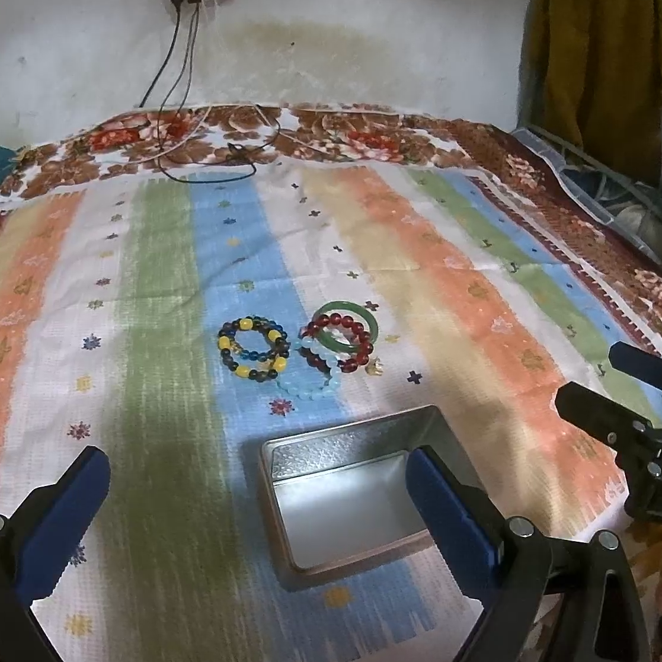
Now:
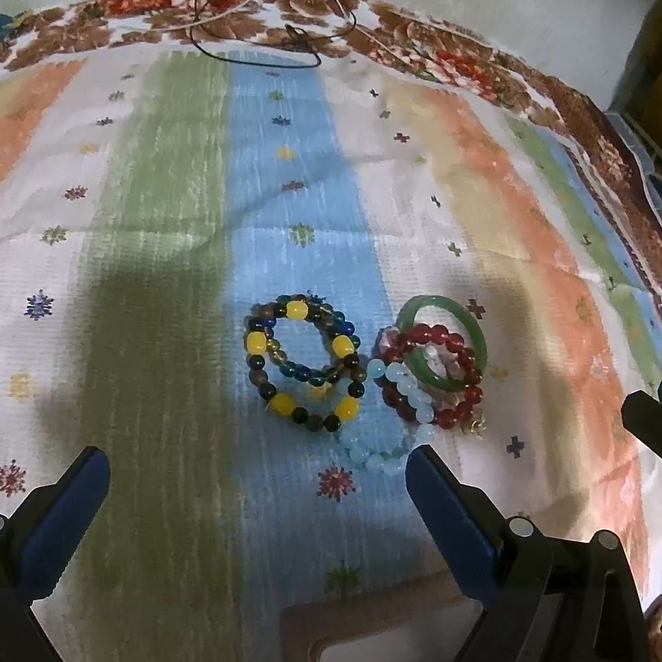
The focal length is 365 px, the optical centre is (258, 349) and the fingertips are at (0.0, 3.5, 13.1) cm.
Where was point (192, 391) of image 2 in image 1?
[190, 371]
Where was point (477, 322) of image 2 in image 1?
[371, 313]
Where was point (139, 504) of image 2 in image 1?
[162, 428]
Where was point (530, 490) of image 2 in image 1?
[433, 402]
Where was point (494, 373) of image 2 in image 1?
[387, 338]
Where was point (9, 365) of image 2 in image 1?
[73, 374]
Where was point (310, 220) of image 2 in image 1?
[250, 277]
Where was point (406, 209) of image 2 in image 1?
[315, 258]
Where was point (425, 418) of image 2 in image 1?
[334, 365]
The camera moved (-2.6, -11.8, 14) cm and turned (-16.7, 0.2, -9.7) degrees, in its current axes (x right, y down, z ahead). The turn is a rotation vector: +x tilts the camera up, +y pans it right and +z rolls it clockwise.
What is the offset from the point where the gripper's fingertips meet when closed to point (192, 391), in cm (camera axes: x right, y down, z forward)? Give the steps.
Same point in image 1: (190, 371)
Lens distortion: small
Corrected for the turn = (190, 371) rotated by (16.7, -0.2, 9.7) degrees = (193, 251)
Parallax in y = 251 - 391 = -140 px
Pixels from centre = 251 - 349 = -98 px
Depth = (focal length * move down - pixels from centre * move ahead) / parallax = (365 * (-11.8) - (-98) * 14) / (-140) = (-4307 - (-1372)) / (-140) = -2935 / (-140) = 21.0 cm
Right of the camera = (x - centre x) * depth / focal length = (192 - 258) * 21.0 / 365 = -3.8 cm
Down from the camera = (y - centre y) * depth / focal length = (391 - 349) * 21.0 / 365 = 2.4 cm
From the fingertips = (right, down, depth) - fingertips = (-3.8, 2.4, 21.0) - (0.0, 3.5, 13.1) = (-3.8, -1.1, 7.9) cm
Between the fingers? no
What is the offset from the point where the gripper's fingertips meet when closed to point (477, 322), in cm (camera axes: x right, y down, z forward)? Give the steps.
Same point in image 1: (371, 313)
Lens distortion: noticeable, but triangulation still works here
Corrected for the turn = (371, 313) rotated by (16.7, -0.2, 9.7) degrees = (391, 221)
Parallax in y = 221 - 322 = -101 px
Pixels from centre = 221 - 349 = -128 px
Depth = (focal length * move down - pixels from centre * move ahead) / parallax = (365 * (-11.8) - (-128) * 14) / (-101) = (-4307 - (-1792)) / (-101) = -2515 / (-101) = 24.9 cm
Right of the camera: about 17.1 cm
Down from the camera: about -2.1 cm
From the fingertips = (right, down, depth) - fingertips = (17.1, -2.1, 24.9) - (0.0, 3.5, 13.1) = (17.1, -5.6, 11.8) cm
Between the fingers? no
